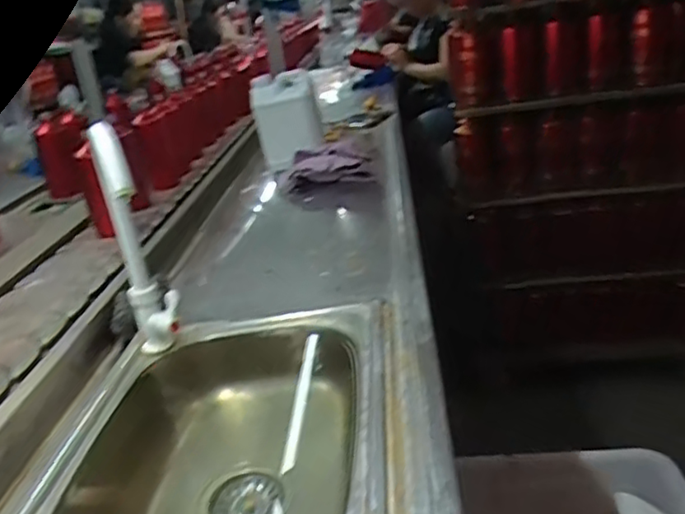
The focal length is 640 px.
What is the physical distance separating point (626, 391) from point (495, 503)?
541mm

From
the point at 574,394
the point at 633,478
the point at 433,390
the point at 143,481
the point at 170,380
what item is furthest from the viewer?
the point at 574,394

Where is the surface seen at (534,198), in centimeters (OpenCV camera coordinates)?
(47.7, -14.4, 158.8)

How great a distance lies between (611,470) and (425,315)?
0.570 meters

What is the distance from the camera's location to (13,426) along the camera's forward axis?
0.708 m

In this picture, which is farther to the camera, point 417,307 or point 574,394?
point 574,394

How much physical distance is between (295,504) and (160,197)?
105.6cm

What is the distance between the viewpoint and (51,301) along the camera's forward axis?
1.033 m

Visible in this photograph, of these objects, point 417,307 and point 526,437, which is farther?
point 526,437

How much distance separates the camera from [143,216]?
4.520 feet

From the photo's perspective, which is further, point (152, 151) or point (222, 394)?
point (152, 151)

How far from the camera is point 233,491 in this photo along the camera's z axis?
0.709m

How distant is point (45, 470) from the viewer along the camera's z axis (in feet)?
2.333

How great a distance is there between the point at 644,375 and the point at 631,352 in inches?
2.38

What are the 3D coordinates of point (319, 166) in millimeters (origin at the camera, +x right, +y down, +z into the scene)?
(-52, -205, 1458)

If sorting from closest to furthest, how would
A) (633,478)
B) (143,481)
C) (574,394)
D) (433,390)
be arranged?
(433,390)
(143,481)
(633,478)
(574,394)

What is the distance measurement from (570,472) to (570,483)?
20 millimetres

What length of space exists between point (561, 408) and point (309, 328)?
41.48 inches

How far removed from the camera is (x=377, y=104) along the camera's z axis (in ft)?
7.605

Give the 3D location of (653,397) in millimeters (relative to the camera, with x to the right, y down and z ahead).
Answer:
(731, 330, 1506)

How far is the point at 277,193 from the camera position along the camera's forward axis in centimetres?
147.5

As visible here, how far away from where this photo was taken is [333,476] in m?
0.762

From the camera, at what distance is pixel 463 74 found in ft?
5.883
